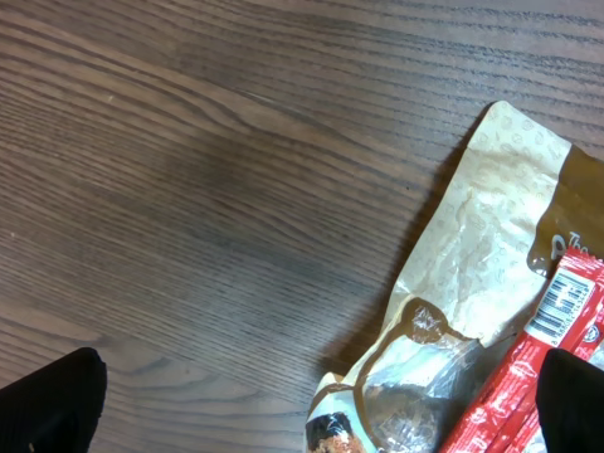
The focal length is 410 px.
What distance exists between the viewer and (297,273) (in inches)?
8.81

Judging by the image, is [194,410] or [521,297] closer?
[521,297]

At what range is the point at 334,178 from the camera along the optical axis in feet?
0.678

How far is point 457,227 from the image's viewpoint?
0.609 feet

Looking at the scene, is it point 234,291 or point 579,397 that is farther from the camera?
point 234,291

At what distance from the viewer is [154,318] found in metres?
0.243

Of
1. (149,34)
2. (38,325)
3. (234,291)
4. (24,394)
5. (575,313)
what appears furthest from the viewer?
(38,325)

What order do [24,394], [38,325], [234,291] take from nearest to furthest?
1. [24,394]
2. [234,291]
3. [38,325]

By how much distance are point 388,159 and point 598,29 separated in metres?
0.106

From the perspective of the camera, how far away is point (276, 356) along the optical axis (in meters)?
0.240

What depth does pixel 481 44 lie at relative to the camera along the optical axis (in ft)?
0.596

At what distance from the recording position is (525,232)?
6.92 inches

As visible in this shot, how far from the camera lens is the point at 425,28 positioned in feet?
0.600

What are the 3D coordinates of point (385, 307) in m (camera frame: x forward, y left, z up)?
(0.223, -0.046, -0.044)

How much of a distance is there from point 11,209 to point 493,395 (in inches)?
10.80

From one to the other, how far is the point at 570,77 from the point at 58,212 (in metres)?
0.270

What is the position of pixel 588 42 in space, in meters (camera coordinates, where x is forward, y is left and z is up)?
(0.176, -0.127, 0.082)

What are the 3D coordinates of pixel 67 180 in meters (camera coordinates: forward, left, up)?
(0.225, 0.127, 0.025)

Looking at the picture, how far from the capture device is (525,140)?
18.6 centimetres

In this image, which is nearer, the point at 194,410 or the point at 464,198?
the point at 464,198

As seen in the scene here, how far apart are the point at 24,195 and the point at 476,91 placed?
24.4cm

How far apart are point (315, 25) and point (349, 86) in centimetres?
3.1

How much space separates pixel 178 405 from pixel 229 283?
0.094 metres
